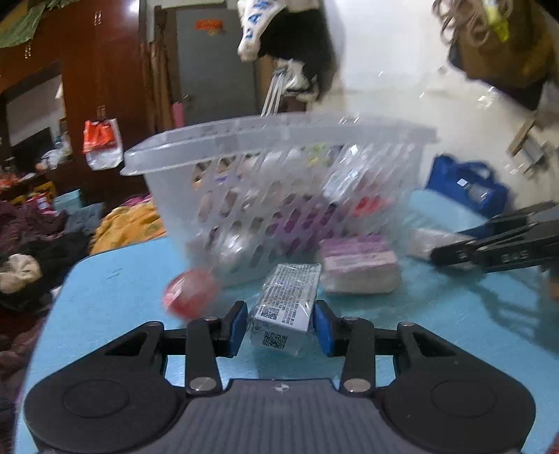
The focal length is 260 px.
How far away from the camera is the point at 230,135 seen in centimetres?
15.0

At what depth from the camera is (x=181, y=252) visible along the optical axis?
0.669 ft

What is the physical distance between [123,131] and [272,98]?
4.217 feet

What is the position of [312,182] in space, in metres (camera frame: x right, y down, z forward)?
(0.026, -0.050, 0.194)

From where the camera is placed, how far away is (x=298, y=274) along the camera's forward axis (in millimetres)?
158

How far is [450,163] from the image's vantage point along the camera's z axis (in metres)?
0.623

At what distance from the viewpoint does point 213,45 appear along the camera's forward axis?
6.200 ft

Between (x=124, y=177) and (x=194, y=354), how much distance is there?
7.858ft

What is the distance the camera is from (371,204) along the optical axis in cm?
22.7

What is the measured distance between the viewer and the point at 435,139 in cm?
19.9

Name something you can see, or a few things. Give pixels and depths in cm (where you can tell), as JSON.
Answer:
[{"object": "purple wrapped box", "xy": [356, 262], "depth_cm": 18.9}, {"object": "blue table", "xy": [115, 279], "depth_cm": 24.1}, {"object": "blue shopping bag", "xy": [465, 182], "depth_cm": 57.9}, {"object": "clear plastic basket", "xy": [280, 140]}]

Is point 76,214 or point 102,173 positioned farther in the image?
point 102,173

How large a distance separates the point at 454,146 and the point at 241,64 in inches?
90.95

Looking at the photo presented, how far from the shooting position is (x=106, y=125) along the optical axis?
1631 mm

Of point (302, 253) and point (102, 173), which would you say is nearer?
point (302, 253)

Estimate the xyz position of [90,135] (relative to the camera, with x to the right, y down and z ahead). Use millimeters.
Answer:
(-1580, -945, 1601)

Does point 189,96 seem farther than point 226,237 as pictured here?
Yes

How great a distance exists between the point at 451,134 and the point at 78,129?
2546mm
